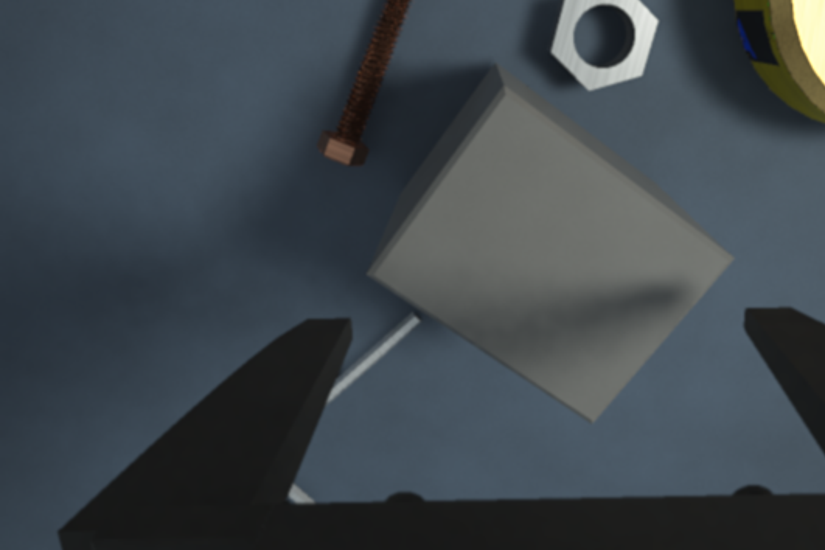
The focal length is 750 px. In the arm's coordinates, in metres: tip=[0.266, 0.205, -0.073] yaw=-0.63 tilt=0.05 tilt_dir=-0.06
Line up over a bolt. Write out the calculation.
Bolt: at (368, 76)
Where the gripper would land: (539, 288)
Gap right in the image: about -0.042 m
Gap up in the image: about 0.040 m
Image right, in the arm's axes = (cos(yaw), sin(yaw)) = (cos(-0.63), sin(-0.63)) = (0.808, -0.589)
Image up, in the arm's axes = (-sin(yaw), cos(yaw)) = (0.589, 0.808)
Move = gap right * image right + gap up * image up = -0.042 * (0.808, -0.589) + 0.040 * (0.589, 0.808) = (-0.010, 0.057) m
Goal = tip + move = (0.266, 0.205) + (-0.010, 0.057) = (0.256, 0.262) m
Distance to move = sqrt((-0.010)^2 + 0.057^2) = 0.058 m
Lined up already (within 0.02 m)? 0.058 >= 0.02, so no
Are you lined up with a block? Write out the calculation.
Block: at (544, 247)
Where the gripper would land: (539, 288)
Gap right in the image: about 0.001 m
Gap up in the image: about 0.009 m
Image right, in the arm's axes = (cos(yaw), sin(yaw)) = (cos(-0.63), sin(-0.63)) = (0.808, -0.589)
Image up, in the arm's axes = (-sin(yaw), cos(yaw)) = (0.589, 0.808)
Move = gap right * image right + gap up * image up = 0.001 * (0.808, -0.589) + 0.009 * (0.589, 0.808) = (0.006, 0.007) m
Goal = tip + move = (0.266, 0.205) + (0.006, 0.007) = (0.272, 0.212) m
Distance to move = sqrt(0.006^2 + 0.007^2) = 0.009 m
Lined up (within 0.02 m)? 0.009 < 0.02, so yes
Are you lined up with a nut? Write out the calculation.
Nut: at (633, 42)
Where the gripper would land: (539, 288)
Gap right in the image: about 0.032 m
Gap up in the image: about 0.047 m
Image right, in the arm's axes = (cos(yaw), sin(yaw)) = (cos(-0.63), sin(-0.63)) = (0.808, -0.589)
Image up, in the arm's axes = (-sin(yaw), cos(yaw)) = (0.589, 0.808)
Move = gap right * image right + gap up * image up = 0.032 * (0.808, -0.589) + 0.047 * (0.589, 0.808) = (0.054, 0.019) m
Goal = tip + move = (0.266, 0.205) + (0.054, 0.019) = (0.320, 0.224) m
Distance to move = sqrt(0.054^2 + 0.019^2) = 0.057 m
Lined up (within 0.02 m)? 0.057 >= 0.02, so no
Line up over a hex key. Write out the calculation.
Hex key: at (359, 370)
Where the gripper would land: (539, 288)
Gap right in the image: about -0.053 m
Gap up in the image: about -0.052 m
Image right, in the arm's axes = (cos(yaw), sin(yaw)) = (cos(-0.63), sin(-0.63)) = (0.808, -0.589)
Image up, in the arm's axes = (-sin(yaw), cos(yaw)) = (0.589, 0.808)
Move = gap right * image right + gap up * image up = -0.053 * (0.808, -0.589) + (-0.052) * (0.589, 0.808) = (-0.073, -0.011) m
Goal = tip + move = (0.266, 0.205) + (-0.073, -0.011) = (0.193, 0.194) m
Distance to move = sqrt((-0.073)^2 + (-0.011)^2) = 0.074 m
Lined up already (within 0.02 m)? 0.074 >= 0.02, so no
